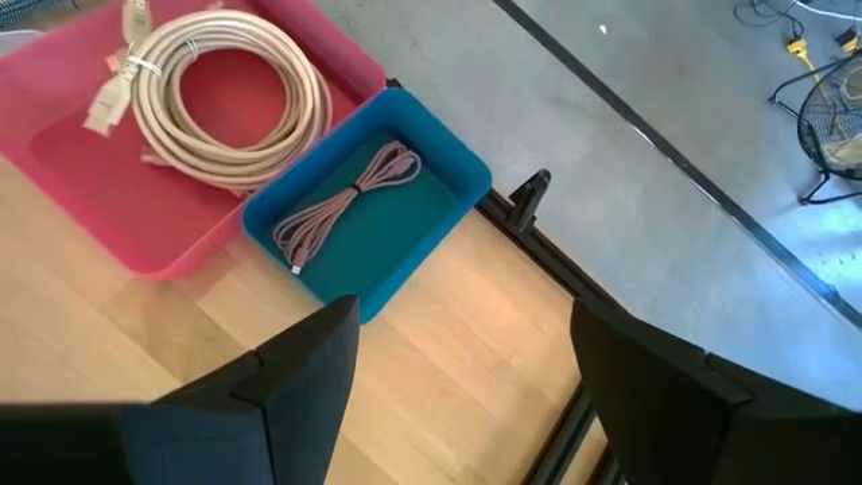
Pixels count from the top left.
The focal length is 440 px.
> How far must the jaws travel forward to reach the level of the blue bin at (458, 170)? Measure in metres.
0.307 m
